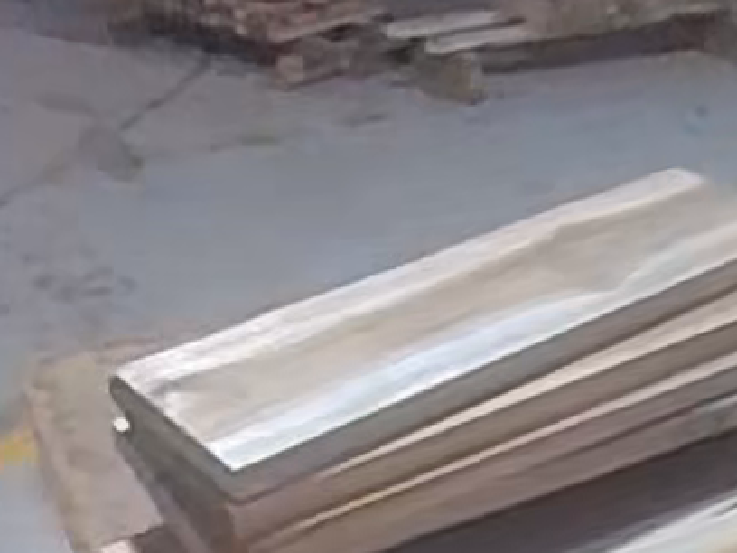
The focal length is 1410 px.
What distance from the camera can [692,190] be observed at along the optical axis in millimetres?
1130

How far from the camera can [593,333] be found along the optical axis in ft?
3.129

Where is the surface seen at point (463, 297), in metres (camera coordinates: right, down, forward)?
(0.068, 0.015, 1.000)

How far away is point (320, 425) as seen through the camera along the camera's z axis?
85.3cm

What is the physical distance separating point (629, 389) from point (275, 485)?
264 mm

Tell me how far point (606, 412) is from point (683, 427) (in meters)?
0.069

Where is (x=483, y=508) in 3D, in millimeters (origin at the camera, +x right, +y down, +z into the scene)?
(76, 153, 918)

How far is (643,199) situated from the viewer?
1.131 meters

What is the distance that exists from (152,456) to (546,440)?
26.5 cm

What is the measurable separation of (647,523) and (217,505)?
0.994ft

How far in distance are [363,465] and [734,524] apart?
0.247 m

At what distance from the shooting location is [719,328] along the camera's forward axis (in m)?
0.992

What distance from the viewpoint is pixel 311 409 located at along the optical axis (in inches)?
33.75

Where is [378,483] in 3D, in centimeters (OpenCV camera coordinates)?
(0.6, 12.7, 86.0)

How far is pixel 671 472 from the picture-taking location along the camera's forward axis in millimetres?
973

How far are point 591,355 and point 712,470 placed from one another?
133mm

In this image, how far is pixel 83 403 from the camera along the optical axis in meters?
1.193

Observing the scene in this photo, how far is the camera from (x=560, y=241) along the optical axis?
3.474ft
